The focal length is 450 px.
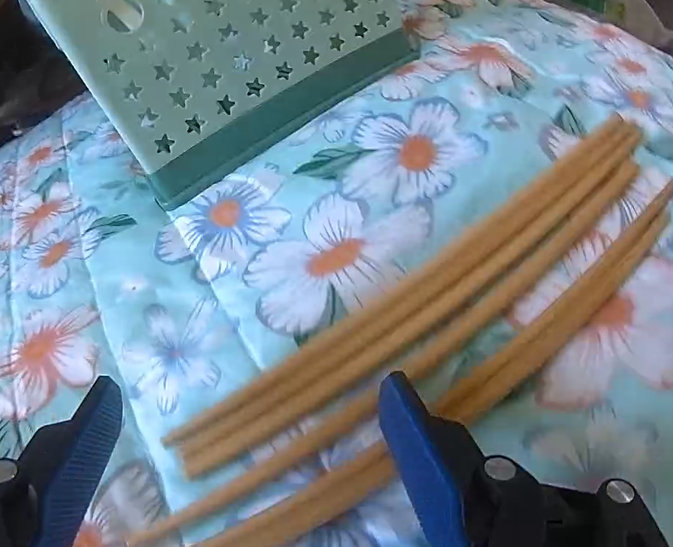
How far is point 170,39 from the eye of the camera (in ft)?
0.595

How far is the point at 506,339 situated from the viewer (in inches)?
5.31

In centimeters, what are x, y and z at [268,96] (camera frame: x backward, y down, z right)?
(-22.6, -9.5, -3.4)

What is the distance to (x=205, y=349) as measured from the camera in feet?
0.512

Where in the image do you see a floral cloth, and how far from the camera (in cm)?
(615, 463), 9.9 cm

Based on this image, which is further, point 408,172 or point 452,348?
point 408,172

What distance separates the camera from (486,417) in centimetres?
12.2

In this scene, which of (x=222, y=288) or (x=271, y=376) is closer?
(x=271, y=376)

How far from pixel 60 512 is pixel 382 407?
3.21 inches

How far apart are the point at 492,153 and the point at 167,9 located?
16.0cm

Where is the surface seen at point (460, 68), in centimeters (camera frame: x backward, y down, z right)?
(-22.9, -11.4, 7.4)

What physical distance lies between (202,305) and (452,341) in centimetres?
9.6

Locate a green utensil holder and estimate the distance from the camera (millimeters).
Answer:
(219, 47), 197 millimeters

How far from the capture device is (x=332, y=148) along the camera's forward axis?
0.674 ft

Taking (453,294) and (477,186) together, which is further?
(477,186)

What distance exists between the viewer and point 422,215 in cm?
16.7

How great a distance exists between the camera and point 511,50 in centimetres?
24.5

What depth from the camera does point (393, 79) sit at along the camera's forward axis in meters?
0.231

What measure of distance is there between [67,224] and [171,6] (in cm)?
14.3
